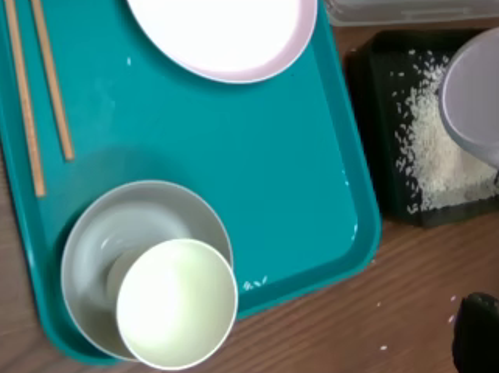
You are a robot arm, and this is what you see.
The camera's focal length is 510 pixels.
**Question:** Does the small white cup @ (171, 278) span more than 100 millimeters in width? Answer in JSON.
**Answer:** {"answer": false}

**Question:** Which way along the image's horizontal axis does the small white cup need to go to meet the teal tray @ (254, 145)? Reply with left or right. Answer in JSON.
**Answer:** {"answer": "right"}

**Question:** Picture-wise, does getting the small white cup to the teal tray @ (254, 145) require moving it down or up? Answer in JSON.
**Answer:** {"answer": "up"}

